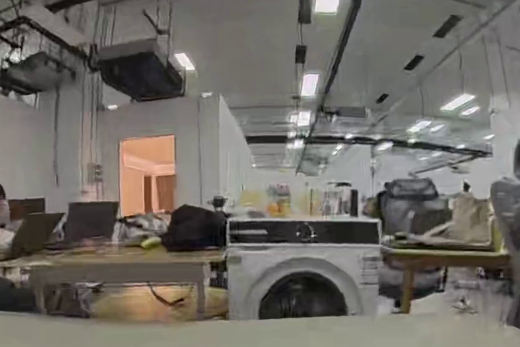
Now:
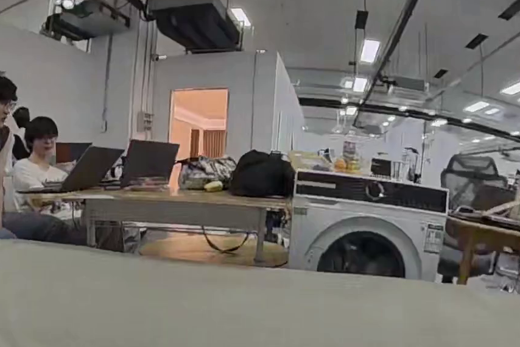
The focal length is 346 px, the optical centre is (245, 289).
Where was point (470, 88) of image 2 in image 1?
[412, 109]
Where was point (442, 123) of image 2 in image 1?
[387, 146]
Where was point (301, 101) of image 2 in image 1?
[248, 139]
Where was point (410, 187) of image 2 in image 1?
[341, 223]
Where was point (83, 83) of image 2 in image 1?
[32, 138]
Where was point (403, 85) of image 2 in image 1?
[345, 113]
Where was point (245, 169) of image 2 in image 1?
[179, 224]
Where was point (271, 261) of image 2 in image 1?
[214, 310]
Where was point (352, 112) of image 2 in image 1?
[300, 145]
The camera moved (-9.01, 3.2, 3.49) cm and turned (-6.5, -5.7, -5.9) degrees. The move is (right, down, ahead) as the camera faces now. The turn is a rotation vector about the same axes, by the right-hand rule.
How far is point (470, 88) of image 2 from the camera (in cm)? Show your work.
Match in image 1: (412, 109)
Lens distortion: too large to triangulate
Depth ~ 630.3 cm
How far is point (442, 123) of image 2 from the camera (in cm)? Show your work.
Match in image 1: (387, 146)
Lens distortion: too large to triangulate
Depth ~ 685.3 cm
